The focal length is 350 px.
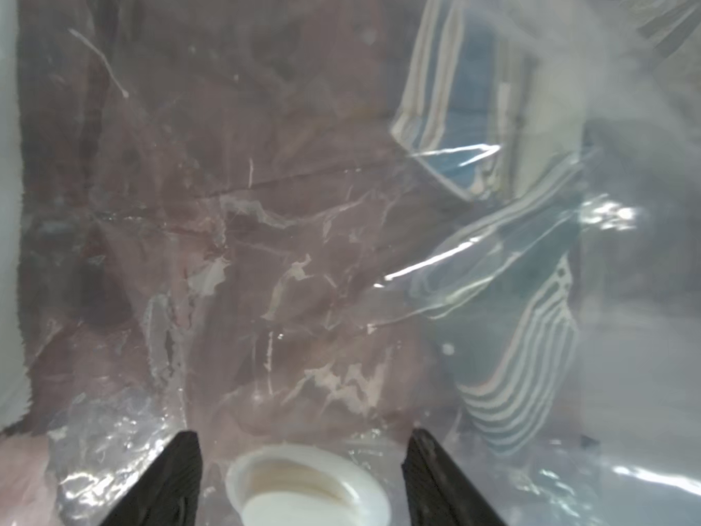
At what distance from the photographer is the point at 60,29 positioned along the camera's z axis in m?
0.11

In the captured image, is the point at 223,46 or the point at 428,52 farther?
the point at 428,52

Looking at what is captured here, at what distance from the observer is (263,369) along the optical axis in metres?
0.18

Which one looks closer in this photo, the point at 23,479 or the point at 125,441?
the point at 23,479

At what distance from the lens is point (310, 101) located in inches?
7.52

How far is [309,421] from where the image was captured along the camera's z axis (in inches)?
7.95

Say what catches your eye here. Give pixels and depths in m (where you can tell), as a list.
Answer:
- bag (292,211): 0.187 m
- white valve cap (307,502)

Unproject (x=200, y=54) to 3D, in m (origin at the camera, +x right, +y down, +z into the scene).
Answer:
(-0.068, -0.088, 0.146)

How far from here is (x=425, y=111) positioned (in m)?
0.23

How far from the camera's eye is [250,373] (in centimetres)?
17.3

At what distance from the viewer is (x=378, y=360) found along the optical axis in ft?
0.80

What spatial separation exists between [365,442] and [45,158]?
0.23m

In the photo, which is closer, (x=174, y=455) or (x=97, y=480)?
(x=174, y=455)

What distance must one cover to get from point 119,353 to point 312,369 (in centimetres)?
10.4

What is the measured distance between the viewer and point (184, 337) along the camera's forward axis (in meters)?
0.15

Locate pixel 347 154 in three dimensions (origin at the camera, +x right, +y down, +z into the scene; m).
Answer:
(-0.003, -0.063, 0.213)

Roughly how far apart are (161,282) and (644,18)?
0.72m

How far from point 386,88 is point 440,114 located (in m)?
0.04
